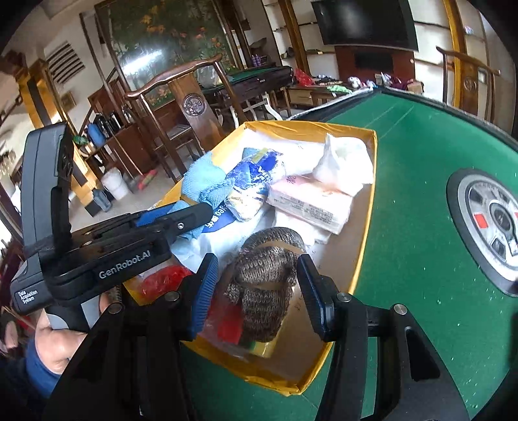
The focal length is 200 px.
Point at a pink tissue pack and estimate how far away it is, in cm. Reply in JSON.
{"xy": [304, 198], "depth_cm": 17.4}
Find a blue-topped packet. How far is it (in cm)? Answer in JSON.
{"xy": [256, 171], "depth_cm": 20.0}
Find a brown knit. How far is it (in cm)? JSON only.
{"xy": [272, 265], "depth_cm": 11.9}
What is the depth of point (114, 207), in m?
2.170
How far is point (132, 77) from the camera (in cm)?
192.2
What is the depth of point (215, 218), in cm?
19.1
